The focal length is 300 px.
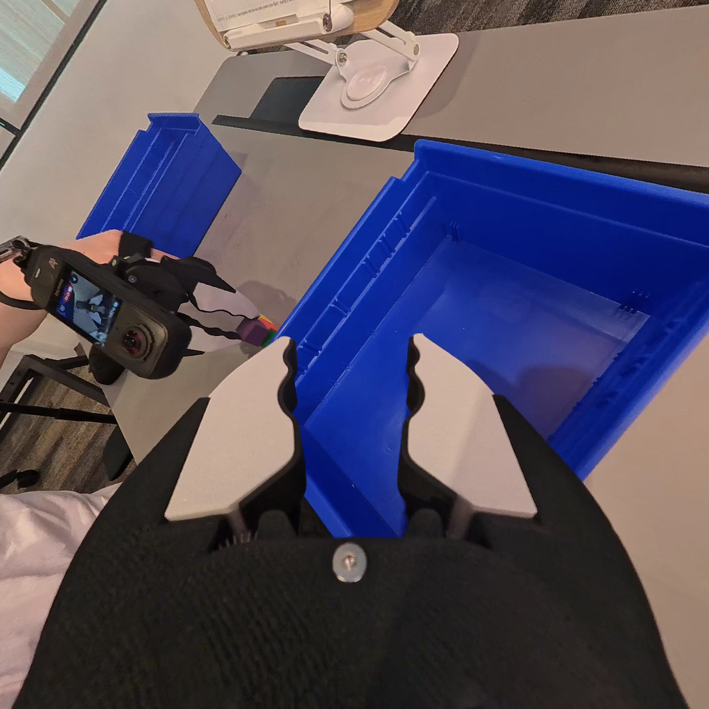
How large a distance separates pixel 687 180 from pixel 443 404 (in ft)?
1.034

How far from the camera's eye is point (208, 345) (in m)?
0.315

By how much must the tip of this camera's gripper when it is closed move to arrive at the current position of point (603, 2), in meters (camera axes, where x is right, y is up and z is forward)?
(0.927, 1.305, 0.961)

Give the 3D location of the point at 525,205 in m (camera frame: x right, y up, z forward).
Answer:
(0.123, 0.108, 0.214)

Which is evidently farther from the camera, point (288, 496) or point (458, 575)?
point (288, 496)

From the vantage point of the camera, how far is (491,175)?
21.2 cm

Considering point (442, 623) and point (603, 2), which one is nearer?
point (442, 623)

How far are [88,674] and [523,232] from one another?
296 millimetres

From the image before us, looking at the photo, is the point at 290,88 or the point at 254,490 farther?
the point at 290,88

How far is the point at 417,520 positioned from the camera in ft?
0.195

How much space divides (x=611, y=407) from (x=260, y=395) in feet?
0.577

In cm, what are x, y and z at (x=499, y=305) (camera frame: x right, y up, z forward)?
(13.2, 4.5, 27.0)

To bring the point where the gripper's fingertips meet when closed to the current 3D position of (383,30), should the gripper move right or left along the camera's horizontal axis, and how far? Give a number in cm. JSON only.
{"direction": "right", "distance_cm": 3.6}

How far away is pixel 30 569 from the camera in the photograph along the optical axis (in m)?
0.345

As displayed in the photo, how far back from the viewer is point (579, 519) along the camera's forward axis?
0.060 meters

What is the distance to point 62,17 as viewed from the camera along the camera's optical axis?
184.7 cm

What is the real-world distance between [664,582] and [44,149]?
129.20 inches

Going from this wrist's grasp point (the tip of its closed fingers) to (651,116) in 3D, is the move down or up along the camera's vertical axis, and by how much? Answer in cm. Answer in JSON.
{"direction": "up", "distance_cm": 20.1}

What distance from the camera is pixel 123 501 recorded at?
0.064m

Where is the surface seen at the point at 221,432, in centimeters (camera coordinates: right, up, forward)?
(-3.6, -2.1, 8.0)

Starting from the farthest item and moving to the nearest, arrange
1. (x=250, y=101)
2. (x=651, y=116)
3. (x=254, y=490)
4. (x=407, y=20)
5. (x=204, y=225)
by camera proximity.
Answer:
(x=407, y=20) > (x=250, y=101) > (x=204, y=225) > (x=651, y=116) > (x=254, y=490)

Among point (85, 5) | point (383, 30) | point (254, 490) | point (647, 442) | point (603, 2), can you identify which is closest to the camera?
point (254, 490)

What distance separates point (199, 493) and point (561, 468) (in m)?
0.083

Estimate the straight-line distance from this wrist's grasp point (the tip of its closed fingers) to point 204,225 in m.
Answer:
0.530

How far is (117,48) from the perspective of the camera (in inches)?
79.70

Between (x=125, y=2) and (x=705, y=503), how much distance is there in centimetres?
346.0

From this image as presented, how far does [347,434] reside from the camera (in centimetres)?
30.3
